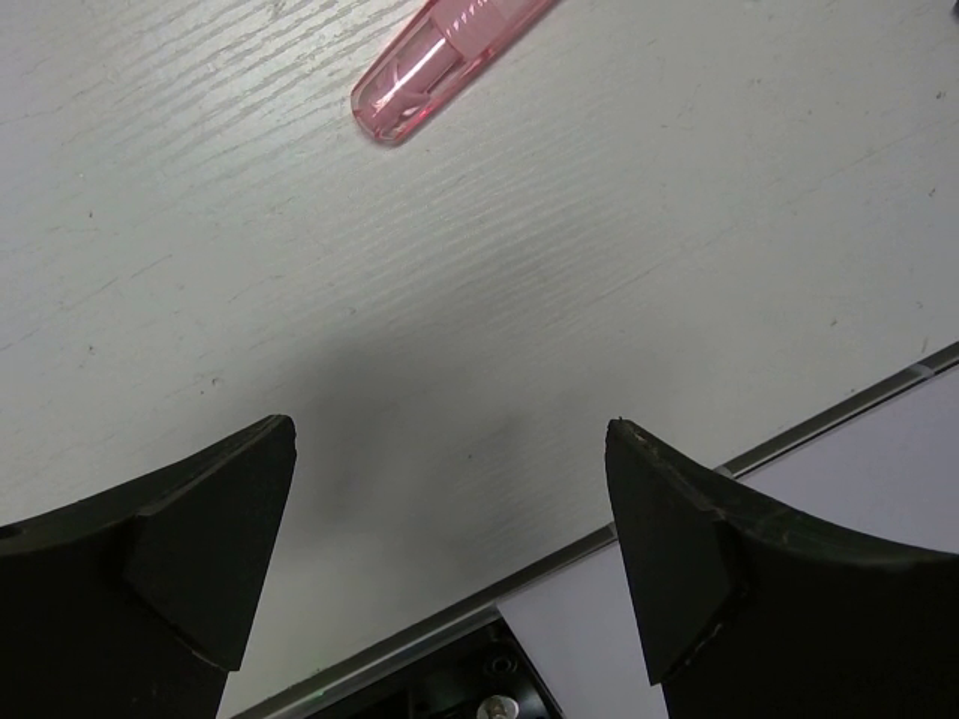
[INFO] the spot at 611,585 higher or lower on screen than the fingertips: lower
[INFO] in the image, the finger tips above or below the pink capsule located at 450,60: below
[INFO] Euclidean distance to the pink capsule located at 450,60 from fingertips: 12 cm
